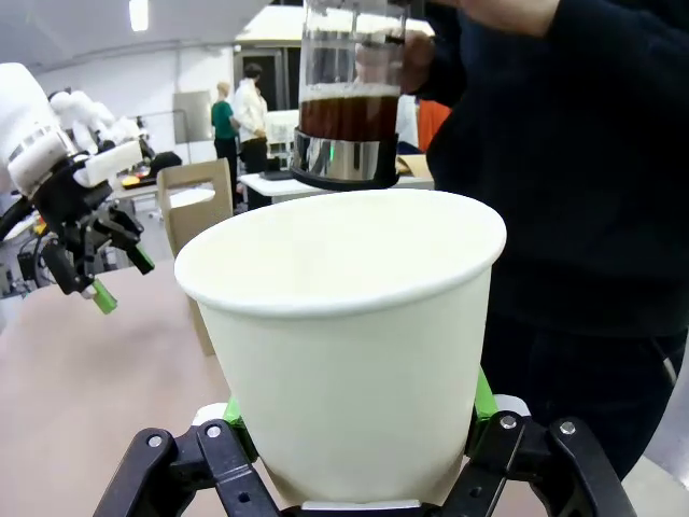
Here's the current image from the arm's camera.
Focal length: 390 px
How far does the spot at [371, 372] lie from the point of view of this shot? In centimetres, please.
6.9 cm
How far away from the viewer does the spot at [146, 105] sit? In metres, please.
5.174 m
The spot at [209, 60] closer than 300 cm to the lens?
no
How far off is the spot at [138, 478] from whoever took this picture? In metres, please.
0.074 m
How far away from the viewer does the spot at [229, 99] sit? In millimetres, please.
4416 mm
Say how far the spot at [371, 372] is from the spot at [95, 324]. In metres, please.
0.615 m
